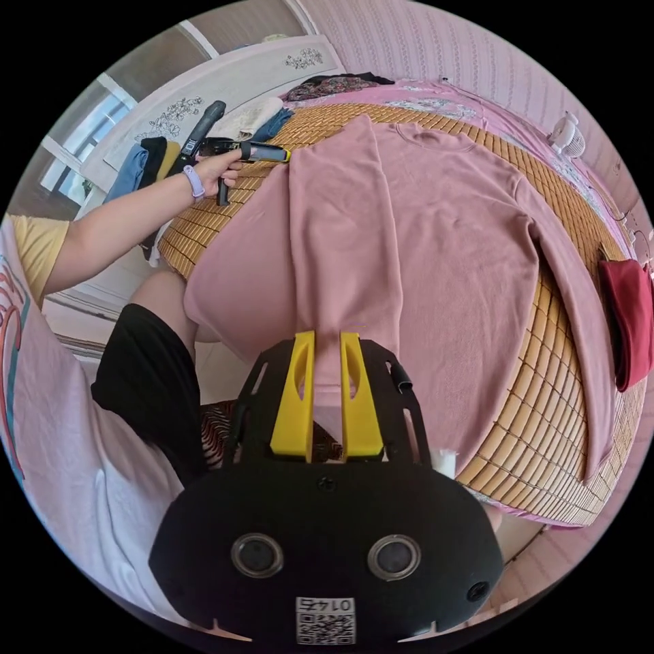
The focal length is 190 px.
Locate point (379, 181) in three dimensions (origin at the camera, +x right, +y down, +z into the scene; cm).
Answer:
(7.9, -23.6, 23.6)

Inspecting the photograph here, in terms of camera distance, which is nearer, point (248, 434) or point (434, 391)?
point (248, 434)

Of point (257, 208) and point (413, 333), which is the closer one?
point (413, 333)

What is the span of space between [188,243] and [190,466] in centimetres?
44.0

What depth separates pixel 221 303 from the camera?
0.27 m

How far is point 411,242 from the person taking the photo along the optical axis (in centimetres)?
21.4

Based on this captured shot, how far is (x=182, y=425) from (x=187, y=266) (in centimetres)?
30.9

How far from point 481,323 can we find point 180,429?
41.4 centimetres

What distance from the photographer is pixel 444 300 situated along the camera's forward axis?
0.19 metres

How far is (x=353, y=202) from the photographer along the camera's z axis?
0.776 feet

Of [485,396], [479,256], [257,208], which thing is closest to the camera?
[485,396]

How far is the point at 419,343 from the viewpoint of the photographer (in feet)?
0.62

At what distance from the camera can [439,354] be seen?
181 mm

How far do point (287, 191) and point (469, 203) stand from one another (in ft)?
1.00

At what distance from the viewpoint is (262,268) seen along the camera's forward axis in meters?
0.26

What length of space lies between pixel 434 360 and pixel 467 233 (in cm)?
18.0

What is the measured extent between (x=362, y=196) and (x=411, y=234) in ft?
0.31

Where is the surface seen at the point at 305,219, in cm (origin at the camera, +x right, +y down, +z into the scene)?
(-3.3, -16.3, 24.4)

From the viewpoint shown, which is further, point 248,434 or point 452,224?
point 452,224

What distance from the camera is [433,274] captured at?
0.655ft

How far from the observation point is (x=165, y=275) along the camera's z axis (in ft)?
1.03

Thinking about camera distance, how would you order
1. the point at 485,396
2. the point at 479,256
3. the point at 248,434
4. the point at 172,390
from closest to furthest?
the point at 248,434 → the point at 485,396 → the point at 479,256 → the point at 172,390

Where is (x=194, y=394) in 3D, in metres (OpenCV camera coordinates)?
(-0.232, 0.104, 0.274)
